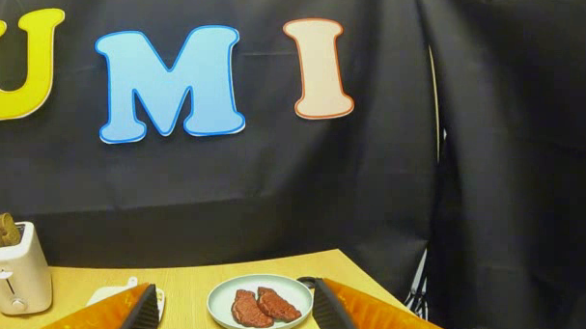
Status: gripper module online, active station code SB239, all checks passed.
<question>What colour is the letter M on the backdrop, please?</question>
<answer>Light blue</answer>
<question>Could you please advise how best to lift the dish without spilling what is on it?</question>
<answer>Grip the rim and keep it level</answer>
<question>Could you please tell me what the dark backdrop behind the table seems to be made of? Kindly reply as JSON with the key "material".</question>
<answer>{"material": "fabric"}</answer>
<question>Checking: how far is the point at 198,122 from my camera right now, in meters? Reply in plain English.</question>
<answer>That's 0.699 m.</answer>
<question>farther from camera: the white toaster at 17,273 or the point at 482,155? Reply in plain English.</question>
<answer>The point at 482,155 is further.</answer>
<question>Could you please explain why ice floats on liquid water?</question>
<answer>Ice floats because it is less dense than liquid water.</answer>
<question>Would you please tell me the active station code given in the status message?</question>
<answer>SB239</answer>
